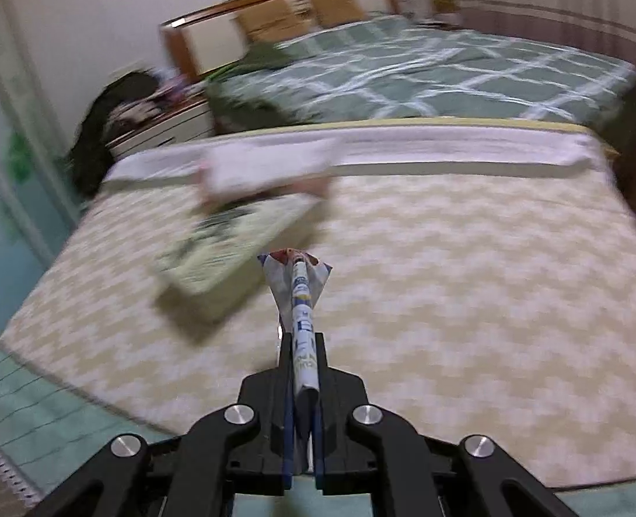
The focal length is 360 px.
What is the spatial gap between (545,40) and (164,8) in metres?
2.84

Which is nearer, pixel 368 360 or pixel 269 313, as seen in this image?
pixel 368 360

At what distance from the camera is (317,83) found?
4.146 feet

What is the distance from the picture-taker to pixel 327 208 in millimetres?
316

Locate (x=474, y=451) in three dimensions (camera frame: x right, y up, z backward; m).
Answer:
(0.034, -0.042, -0.064)

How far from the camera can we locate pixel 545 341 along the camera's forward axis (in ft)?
0.58

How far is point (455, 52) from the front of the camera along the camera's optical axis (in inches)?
54.50

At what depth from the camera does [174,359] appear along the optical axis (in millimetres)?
220

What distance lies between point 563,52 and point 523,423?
2.08 metres

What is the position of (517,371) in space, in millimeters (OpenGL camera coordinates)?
(111, -62, -169)

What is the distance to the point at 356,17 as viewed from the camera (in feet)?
7.13

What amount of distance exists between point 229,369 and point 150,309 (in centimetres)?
9.7

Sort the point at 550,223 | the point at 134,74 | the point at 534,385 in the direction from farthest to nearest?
the point at 134,74 → the point at 550,223 → the point at 534,385

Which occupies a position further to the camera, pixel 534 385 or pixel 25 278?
pixel 25 278

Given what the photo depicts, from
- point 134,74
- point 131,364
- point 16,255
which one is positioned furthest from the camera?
point 134,74

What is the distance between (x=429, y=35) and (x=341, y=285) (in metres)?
2.21

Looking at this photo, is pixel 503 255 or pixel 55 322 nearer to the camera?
pixel 503 255

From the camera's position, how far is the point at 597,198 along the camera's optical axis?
25.1 centimetres

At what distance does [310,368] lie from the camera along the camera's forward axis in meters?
0.10

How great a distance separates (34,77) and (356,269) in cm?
237.3

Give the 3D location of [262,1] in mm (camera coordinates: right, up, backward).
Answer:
(-355, 1768, -1983)

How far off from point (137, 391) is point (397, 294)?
0.600 ft

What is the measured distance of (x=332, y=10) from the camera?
211.0 centimetres
